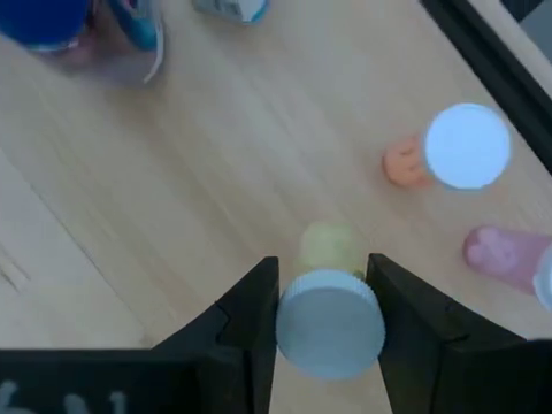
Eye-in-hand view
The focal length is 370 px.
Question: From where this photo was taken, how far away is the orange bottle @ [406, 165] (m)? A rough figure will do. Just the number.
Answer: 0.16

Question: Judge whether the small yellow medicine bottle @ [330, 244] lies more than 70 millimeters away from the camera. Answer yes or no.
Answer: yes

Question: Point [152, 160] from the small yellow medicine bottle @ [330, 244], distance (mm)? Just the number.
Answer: 93

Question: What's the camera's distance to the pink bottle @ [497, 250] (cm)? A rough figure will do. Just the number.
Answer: 16

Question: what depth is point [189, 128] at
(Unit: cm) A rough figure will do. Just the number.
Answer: 18

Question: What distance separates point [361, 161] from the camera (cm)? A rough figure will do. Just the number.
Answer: 17

